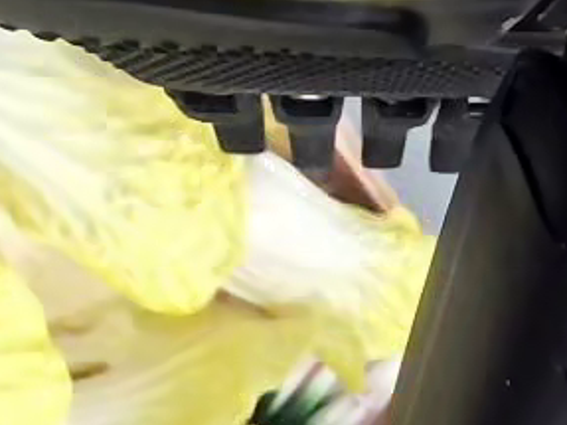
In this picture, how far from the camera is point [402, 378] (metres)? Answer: 0.076 m
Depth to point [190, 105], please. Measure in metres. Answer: 0.119 m
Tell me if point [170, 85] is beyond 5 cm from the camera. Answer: yes
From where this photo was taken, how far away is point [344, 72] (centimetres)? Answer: 8.0 cm
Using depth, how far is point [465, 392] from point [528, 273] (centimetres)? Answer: 1.5 cm
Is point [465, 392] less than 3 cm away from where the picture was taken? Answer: no
